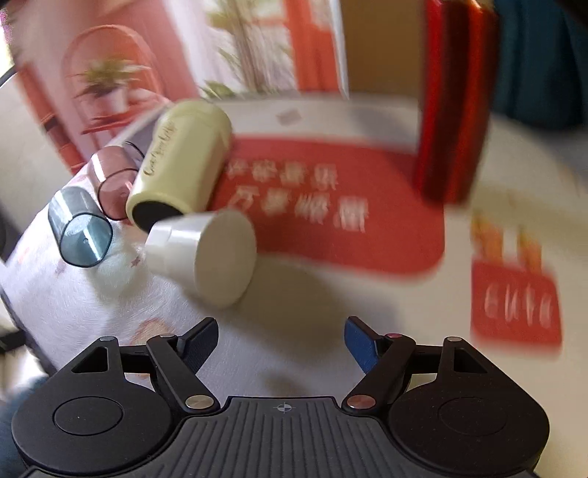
Range to the white cup at (206, 254)?
=> 0.165 metres.
How far into the scene is the red cup at (456, 107), counting from the camera?
=> 0.145 metres.
Looking at this photo, is the point at (109, 126) or the cream mug at (180, 173) farther from where the picture was taken?
=> The point at (109, 126).
What's the additional depth of the point at (432, 229) compared with the point at (477, 72)?
=> 0.090 metres.
how far between the white cup at (206, 254) and the red cup at (456, 107)
=> 0.201 metres.
